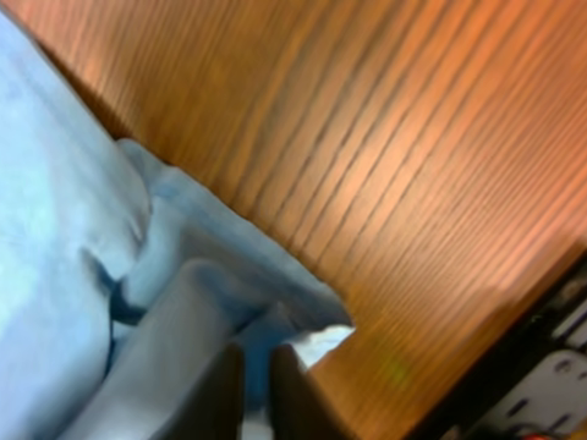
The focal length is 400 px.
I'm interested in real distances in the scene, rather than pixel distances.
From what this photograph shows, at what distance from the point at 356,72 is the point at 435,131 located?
0.157 feet

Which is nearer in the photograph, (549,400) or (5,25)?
(5,25)

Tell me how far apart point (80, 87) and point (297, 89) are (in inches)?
3.32

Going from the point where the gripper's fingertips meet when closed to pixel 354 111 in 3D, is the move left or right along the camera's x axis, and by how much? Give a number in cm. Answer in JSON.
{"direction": "right", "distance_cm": 3.5}

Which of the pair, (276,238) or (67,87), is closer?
(67,87)

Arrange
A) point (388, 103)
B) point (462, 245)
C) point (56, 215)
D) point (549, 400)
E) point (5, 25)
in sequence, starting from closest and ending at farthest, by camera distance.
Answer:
1. point (5, 25)
2. point (56, 215)
3. point (388, 103)
4. point (462, 245)
5. point (549, 400)

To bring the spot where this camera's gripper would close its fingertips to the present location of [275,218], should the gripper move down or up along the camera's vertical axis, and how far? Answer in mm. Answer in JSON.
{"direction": "up", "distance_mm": 35}

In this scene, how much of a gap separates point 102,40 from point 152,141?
40 mm

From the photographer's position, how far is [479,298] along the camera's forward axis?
241mm

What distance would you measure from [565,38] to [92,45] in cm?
19.3

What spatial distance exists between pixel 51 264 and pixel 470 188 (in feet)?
0.643

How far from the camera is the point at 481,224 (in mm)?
215

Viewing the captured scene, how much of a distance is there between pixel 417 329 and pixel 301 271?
0.291 feet

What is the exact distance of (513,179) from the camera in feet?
0.679

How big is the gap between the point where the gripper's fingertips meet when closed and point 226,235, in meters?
0.091

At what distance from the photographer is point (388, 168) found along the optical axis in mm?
188

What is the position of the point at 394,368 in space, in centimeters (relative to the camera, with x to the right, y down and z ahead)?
(6.2, 9.2, 25.2)

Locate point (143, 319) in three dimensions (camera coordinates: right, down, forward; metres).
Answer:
(-0.069, 0.046, 0.176)

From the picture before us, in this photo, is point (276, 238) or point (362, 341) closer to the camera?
point (276, 238)

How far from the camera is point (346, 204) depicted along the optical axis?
191 mm

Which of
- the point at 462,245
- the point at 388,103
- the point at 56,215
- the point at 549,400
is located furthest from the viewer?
the point at 549,400

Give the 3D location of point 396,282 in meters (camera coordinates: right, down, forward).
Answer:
(0.055, 0.034, 0.221)

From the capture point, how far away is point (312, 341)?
21.6 cm

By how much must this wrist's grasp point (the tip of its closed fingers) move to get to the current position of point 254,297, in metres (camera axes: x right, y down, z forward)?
(-0.009, 0.003, 0.098)

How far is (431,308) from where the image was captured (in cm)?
23.5

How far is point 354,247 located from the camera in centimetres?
20.4

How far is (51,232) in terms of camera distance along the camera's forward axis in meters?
0.151
